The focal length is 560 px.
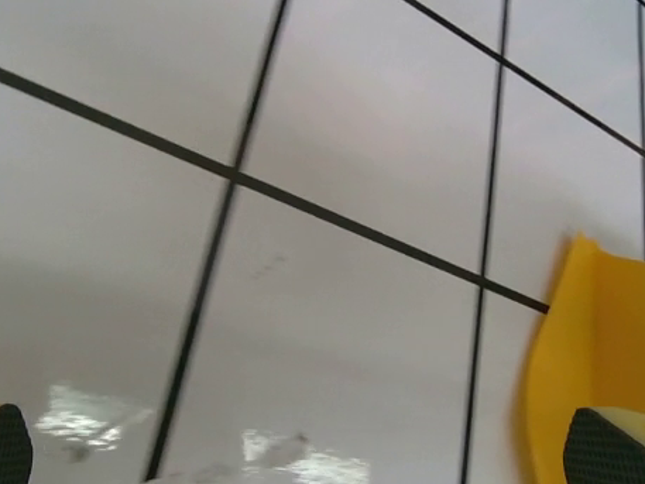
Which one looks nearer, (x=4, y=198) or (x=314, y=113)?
(x=4, y=198)

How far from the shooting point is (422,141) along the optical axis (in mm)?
204

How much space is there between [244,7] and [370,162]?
6.5cm

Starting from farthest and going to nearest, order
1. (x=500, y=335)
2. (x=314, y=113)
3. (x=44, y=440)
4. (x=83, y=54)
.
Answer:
(x=500, y=335) → (x=314, y=113) → (x=83, y=54) → (x=44, y=440)

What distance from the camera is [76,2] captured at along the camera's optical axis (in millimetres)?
147

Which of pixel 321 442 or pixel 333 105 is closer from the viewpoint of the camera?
pixel 321 442

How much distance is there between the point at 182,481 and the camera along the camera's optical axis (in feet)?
0.446

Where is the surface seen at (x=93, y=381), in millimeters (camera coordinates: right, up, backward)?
(-54, -33, -130)

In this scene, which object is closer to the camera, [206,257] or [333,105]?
[206,257]

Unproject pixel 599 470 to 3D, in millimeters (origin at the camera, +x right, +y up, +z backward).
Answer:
(42, -35, -88)

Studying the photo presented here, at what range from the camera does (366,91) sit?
0.640ft

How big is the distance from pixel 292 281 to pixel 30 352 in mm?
72

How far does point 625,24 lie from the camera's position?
0.996ft

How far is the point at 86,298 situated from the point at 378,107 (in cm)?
11.7

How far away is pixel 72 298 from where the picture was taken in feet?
0.430

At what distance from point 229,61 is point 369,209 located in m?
0.065

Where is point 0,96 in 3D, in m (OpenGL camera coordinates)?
(-0.079, 0.036, -0.132)

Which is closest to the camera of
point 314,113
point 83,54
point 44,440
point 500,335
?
point 44,440

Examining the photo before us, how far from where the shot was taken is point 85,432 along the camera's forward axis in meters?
0.127

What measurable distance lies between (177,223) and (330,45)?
0.284 ft

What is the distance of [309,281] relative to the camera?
16.7 cm

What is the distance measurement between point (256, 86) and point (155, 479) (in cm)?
11.4

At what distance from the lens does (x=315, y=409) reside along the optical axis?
15.9cm
